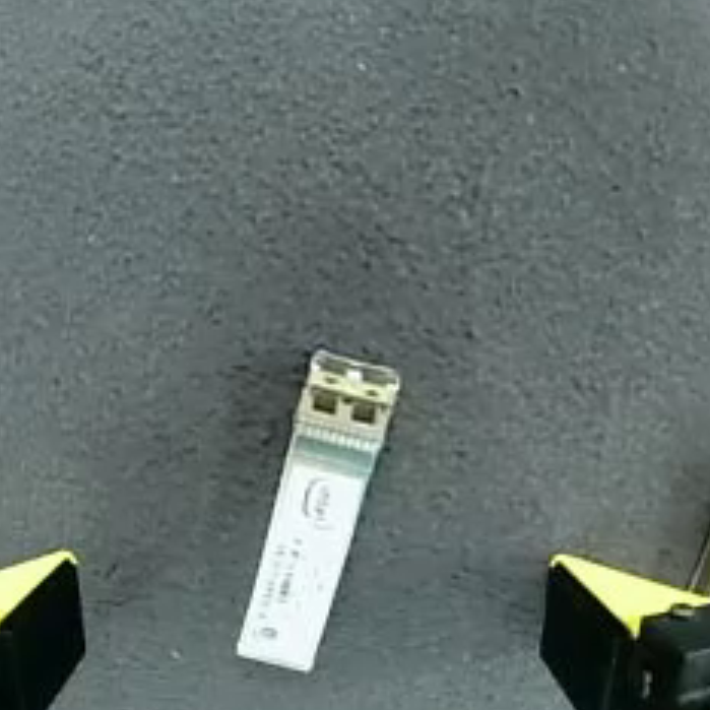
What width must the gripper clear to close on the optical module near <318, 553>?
0.014 meters.
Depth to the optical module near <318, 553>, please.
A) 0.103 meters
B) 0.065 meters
A
